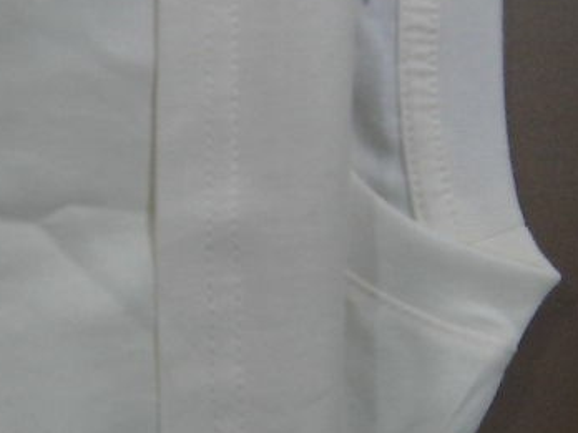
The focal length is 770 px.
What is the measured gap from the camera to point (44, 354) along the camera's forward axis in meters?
0.172

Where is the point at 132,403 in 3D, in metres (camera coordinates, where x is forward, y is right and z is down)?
(0.174, -0.036, 0.044)

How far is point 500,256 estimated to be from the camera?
19.5 cm

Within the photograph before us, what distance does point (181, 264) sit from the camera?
18.0 cm

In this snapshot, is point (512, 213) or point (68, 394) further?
point (512, 213)

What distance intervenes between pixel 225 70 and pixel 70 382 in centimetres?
8.3

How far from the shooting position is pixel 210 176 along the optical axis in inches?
7.21

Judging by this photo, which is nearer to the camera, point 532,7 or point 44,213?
point 44,213

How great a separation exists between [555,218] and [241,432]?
9.7 centimetres

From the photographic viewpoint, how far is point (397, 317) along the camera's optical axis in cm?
19.0

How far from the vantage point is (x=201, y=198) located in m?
0.182

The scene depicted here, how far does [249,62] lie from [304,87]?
0.015m

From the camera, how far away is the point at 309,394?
18.1 centimetres

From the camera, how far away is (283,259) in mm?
184

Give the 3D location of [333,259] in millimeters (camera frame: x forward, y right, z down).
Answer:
(187, 11, 10)

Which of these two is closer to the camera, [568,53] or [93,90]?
[93,90]

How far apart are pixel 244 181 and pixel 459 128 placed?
0.186 ft

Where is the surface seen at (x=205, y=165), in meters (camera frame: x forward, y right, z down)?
(0.183, -0.020, -0.012)

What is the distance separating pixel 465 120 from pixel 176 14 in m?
0.076

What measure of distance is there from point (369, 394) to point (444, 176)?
57 millimetres

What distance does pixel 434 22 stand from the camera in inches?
7.89
